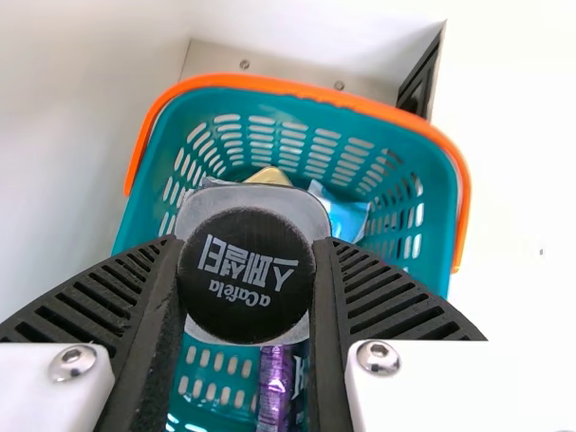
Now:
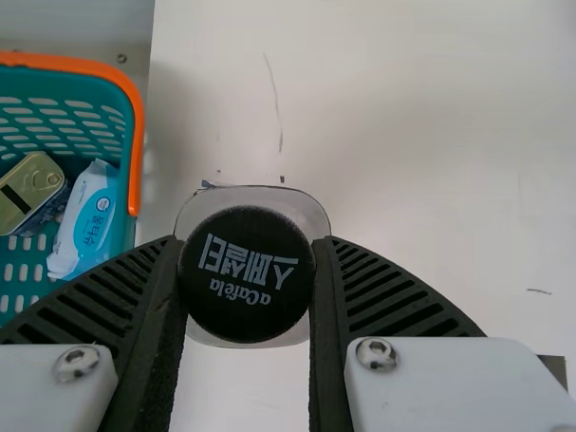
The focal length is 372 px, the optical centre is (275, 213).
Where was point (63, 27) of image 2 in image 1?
[305, 50]
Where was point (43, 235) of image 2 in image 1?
hidden
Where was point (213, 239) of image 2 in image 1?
moved
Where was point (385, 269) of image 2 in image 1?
on the gripper
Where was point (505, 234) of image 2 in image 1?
out of view
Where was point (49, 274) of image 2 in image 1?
hidden
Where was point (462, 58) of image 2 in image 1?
out of view
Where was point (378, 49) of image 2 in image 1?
out of view
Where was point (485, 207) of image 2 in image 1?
out of view
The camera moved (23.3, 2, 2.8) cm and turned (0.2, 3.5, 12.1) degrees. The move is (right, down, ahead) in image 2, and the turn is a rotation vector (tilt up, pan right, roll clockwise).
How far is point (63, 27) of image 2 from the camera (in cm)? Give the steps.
Match in image 1: (305, 50)
Lens distortion: small
With the camera's turn undone = (305, 50) rotated by (-0.2, -3.5, -12.1) degrees = (248, 51)
Disparity in x = 248 - 63 = 185 px
Pixels from centre = 248 - 275 = -27 px
Depth = (focal length * move right - pixels from centre * move ahead) / disparity = (372 * 23.3 - (-27) * 2.8) / 185 = (8667.6 - (-75.6)) / 185 = 8743.2 / 185 = 47.3 cm
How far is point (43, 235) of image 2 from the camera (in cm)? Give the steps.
Match in image 1: hidden, so can't triangulate
Depth by eye ≈ 45.6 cm
